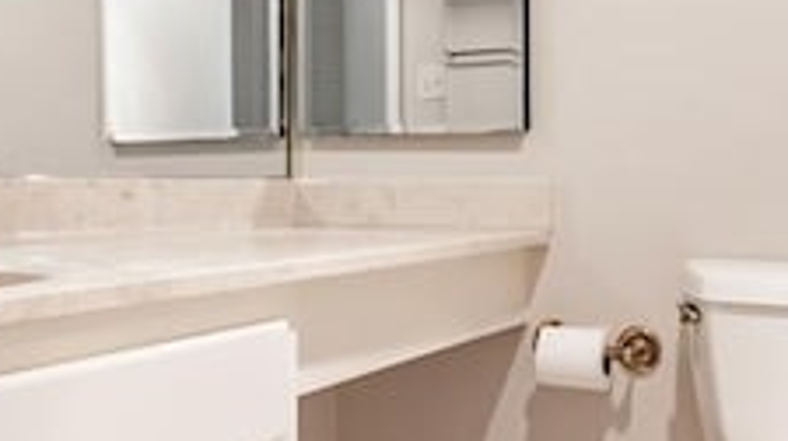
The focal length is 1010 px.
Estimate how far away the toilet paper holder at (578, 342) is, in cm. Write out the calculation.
Endpoints: (531, 345), (663, 352)
Physical size ~ 21.4 cm
Apparent size = sqrt((663 - 531)**2 + (352 - 345)**2) = 132 px
Depth = focal length * physical size / apparent size = 1010 * 21.4 / 132 = 163.7 cm
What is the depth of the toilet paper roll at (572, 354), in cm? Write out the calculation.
Endpoints: (531, 357), (608, 356)
Physical size ~ 12.3 cm
Apparent size = sqrt((608 - 531)**2 + (357 - 356)**2) = 77 px
Depth = focal length * physical size / apparent size = 1010 * 12.3 / 77 = 161.3 cm
